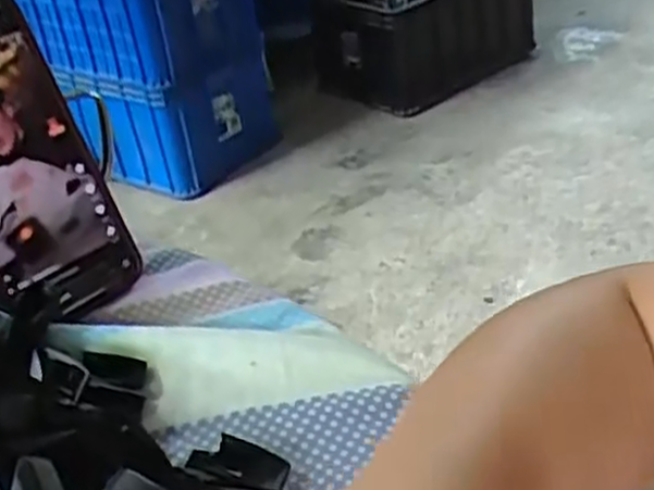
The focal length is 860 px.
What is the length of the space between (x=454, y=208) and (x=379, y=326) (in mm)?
490

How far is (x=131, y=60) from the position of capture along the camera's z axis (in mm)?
2348

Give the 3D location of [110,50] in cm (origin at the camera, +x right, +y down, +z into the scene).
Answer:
(-61.5, -55.3, 243.7)

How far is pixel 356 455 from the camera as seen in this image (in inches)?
12.85

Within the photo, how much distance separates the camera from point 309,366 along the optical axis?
0.364 meters

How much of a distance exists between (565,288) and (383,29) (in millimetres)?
2462

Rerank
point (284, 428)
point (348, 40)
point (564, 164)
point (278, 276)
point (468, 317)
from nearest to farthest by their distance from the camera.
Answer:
point (284, 428) < point (468, 317) < point (278, 276) < point (564, 164) < point (348, 40)

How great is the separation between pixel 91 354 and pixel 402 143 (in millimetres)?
2426

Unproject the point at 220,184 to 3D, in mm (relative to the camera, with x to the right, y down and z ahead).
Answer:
(-302, -173, 2429)

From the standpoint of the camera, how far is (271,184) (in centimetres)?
241.6

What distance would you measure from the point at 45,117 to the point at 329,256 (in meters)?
1.560

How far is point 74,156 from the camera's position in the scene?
43.4cm

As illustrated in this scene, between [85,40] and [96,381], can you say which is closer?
[96,381]

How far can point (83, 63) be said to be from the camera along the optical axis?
8.472ft

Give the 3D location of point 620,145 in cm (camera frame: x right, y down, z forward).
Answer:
(79.7, -27.2, 234.3)

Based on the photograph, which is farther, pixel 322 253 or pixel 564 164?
pixel 564 164

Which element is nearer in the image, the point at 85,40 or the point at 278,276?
the point at 278,276

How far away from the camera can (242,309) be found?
0.417m

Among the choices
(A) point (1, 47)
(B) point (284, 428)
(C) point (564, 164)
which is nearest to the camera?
(B) point (284, 428)

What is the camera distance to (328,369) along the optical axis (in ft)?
1.192

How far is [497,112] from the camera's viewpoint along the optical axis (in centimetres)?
285.8

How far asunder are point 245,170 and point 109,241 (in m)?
2.062

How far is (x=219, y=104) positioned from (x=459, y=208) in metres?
0.862
